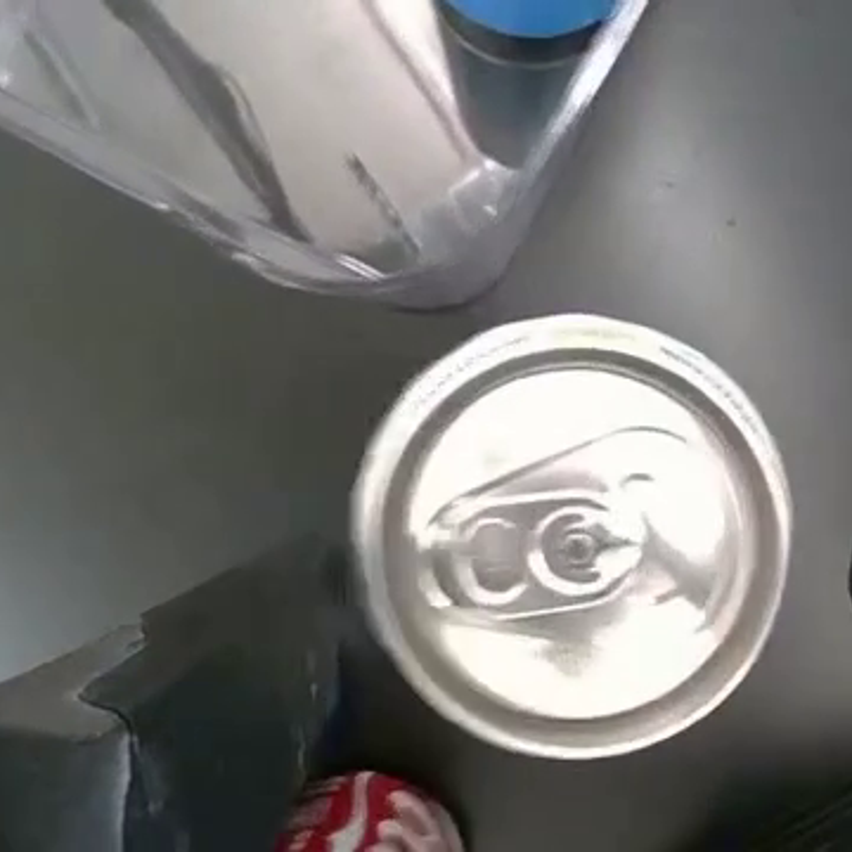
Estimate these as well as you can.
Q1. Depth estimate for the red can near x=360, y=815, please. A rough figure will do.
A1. Approximately 19 centimeters.

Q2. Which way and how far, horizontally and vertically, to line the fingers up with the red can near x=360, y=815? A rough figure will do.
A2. Left: 5 centimeters, down: 10 centimeters.

